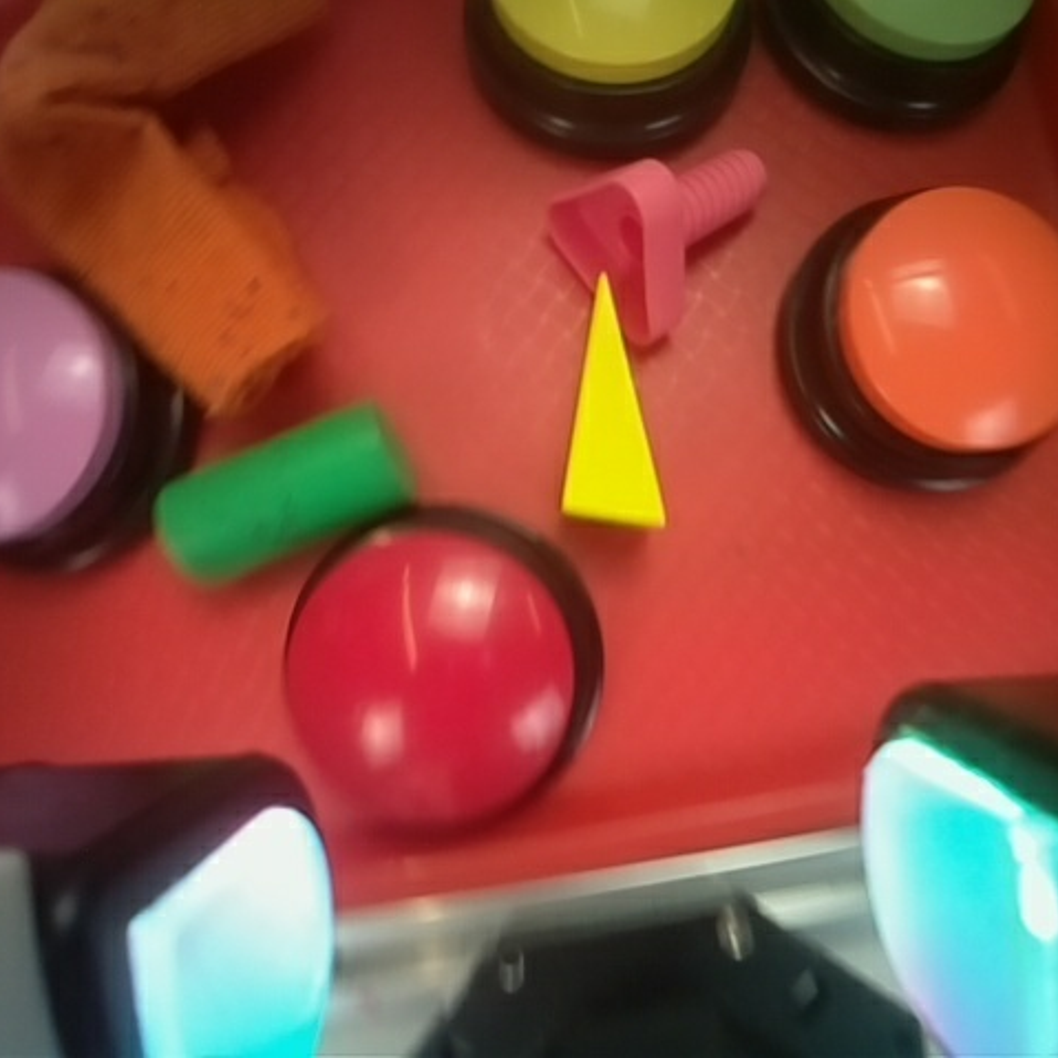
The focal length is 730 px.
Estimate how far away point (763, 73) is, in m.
0.22
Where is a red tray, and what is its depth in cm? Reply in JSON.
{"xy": [802, 588], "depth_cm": 21.3}
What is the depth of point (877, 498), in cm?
21.7
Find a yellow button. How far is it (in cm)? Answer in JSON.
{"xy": [595, 40], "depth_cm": 19.1}
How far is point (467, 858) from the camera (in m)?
0.20
